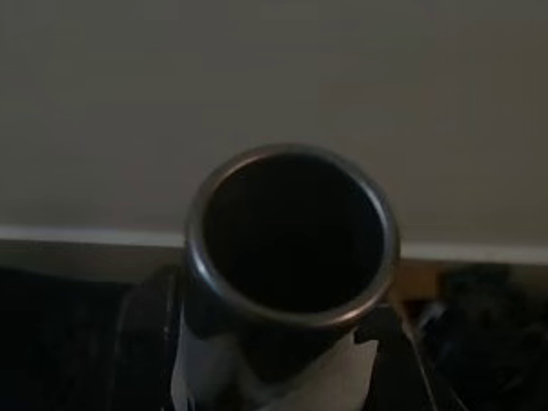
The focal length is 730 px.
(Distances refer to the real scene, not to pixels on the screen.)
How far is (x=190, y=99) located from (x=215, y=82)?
19mm

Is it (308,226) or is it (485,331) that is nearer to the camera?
(308,226)

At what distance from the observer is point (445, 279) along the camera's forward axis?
51.5 centimetres

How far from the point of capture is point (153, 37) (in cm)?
36.3

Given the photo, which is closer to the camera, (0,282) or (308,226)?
(308,226)

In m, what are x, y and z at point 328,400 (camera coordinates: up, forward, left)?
(-0.019, 0.070, -0.005)

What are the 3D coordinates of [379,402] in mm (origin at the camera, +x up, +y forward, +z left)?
(-20, 73, -10)

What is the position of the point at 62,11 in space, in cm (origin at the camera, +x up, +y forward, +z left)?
(9.6, 35.2, 10.4)

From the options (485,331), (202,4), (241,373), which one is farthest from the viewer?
(485,331)

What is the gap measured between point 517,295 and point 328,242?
1.570ft

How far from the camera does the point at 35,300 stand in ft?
1.72

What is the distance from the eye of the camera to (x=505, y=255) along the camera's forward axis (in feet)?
1.68

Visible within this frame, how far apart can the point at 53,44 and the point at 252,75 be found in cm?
10.4

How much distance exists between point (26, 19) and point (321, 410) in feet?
1.09

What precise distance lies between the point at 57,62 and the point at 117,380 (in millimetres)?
335

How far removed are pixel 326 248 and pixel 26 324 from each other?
1.607 ft

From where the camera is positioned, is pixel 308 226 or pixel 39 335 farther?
pixel 39 335

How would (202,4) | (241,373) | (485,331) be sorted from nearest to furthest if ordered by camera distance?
(241,373) < (202,4) < (485,331)

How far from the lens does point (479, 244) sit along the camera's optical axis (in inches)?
19.83

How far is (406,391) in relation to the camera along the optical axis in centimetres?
7.5

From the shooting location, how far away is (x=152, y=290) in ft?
0.27

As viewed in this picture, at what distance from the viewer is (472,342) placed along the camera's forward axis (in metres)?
0.49

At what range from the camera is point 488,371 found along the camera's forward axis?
0.49 metres
